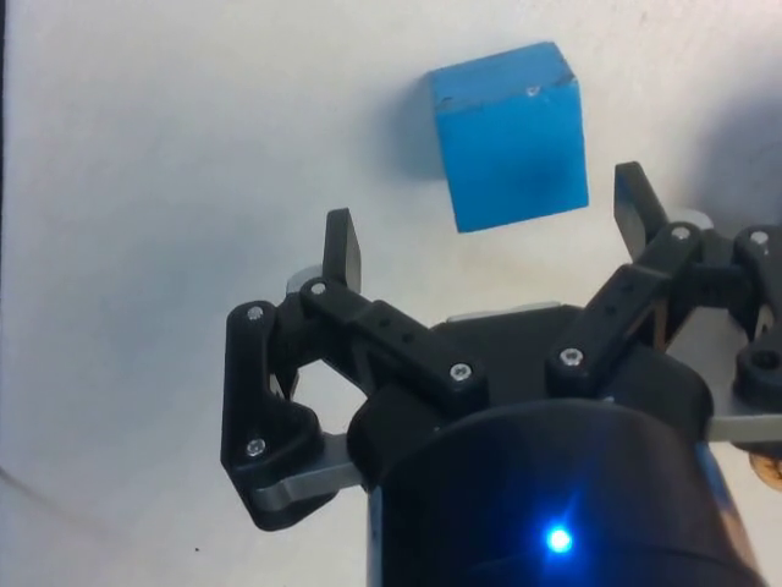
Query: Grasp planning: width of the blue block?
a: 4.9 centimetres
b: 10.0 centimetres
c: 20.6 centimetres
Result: a: 4.9 centimetres
